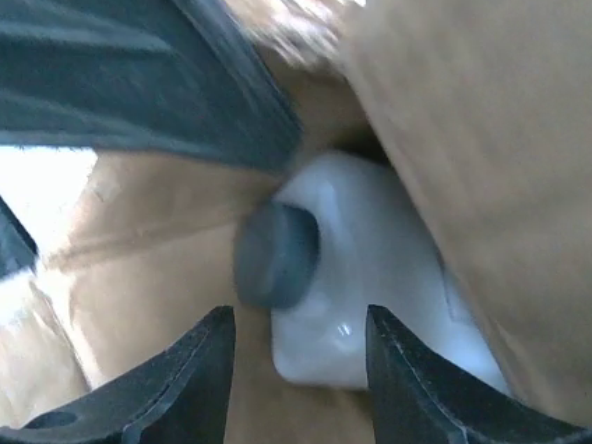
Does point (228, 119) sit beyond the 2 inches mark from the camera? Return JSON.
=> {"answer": true}
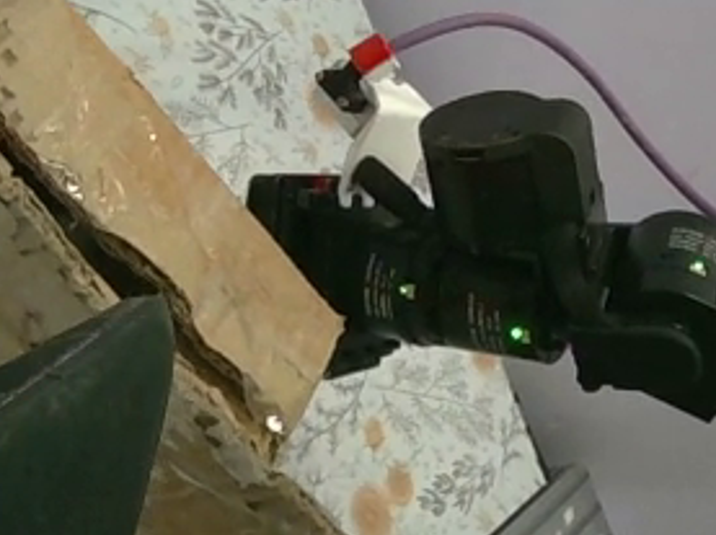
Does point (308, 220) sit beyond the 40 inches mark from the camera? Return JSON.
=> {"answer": false}
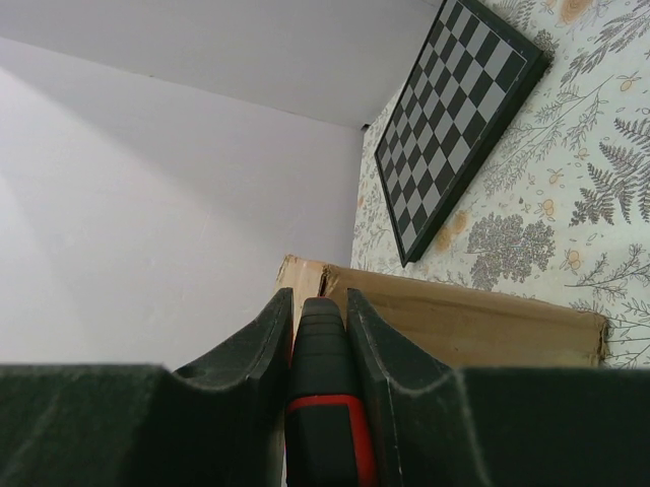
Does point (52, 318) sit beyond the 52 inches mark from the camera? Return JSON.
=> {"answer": false}
